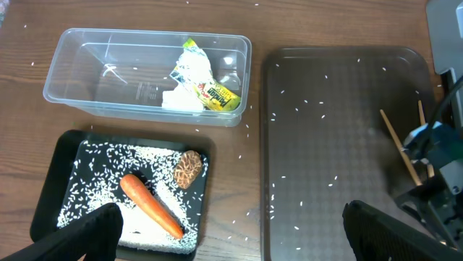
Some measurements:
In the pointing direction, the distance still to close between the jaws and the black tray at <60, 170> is 26.3 cm.
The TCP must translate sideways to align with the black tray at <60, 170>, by 30.3 cm left.
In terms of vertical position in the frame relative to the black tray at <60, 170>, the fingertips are further down.
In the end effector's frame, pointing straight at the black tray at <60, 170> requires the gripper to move down.
